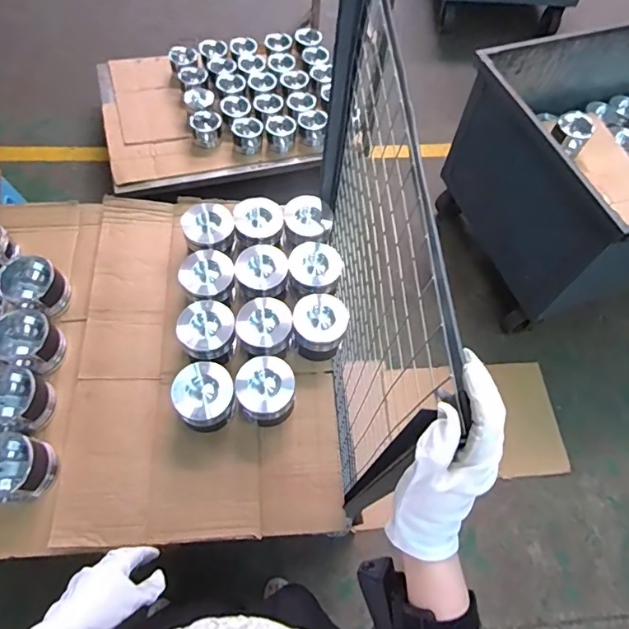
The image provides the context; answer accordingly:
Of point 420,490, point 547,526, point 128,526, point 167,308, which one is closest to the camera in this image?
point 420,490

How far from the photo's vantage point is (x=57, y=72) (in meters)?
2.21

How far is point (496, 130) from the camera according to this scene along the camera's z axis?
60.30 inches

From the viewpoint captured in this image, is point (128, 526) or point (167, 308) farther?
point (167, 308)

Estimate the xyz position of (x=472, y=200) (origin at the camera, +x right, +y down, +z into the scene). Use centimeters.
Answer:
(59.7, -43.2, 178.4)

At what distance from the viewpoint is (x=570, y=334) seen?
5.709ft

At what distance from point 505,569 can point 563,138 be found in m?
1.37

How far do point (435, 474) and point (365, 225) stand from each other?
2.530 ft

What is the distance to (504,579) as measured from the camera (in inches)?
55.15

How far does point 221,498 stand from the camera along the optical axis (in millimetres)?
894

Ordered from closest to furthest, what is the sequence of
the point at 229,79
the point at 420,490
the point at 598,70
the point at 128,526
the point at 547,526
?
the point at 420,490 < the point at 128,526 < the point at 547,526 < the point at 598,70 < the point at 229,79

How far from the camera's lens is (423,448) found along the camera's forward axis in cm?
35.5

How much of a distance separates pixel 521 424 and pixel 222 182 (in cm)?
138.6

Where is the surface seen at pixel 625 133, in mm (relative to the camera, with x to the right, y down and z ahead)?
(1111, -646, 1684)

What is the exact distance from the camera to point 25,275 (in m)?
1.01

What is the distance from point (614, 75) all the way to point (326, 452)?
5.673 feet

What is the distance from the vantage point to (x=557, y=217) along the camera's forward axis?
1373 mm

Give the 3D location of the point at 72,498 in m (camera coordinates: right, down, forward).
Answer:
(-0.450, 0.341, 0.874)

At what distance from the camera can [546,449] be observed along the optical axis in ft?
5.09

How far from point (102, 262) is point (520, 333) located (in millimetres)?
1395

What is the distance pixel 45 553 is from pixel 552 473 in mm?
1434

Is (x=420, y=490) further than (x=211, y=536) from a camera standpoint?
No

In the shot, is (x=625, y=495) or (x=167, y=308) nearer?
(x=167, y=308)
